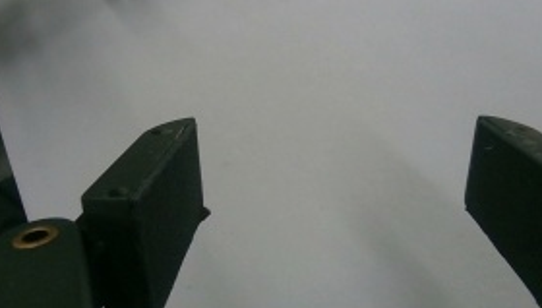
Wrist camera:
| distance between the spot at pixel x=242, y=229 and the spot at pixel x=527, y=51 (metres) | 0.151 |
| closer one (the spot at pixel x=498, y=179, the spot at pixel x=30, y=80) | spot at pixel x=498, y=179 |
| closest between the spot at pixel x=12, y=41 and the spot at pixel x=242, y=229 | spot at pixel x=242, y=229 |
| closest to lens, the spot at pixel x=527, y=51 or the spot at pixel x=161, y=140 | spot at pixel x=161, y=140 |
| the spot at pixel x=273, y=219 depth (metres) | 0.184 |
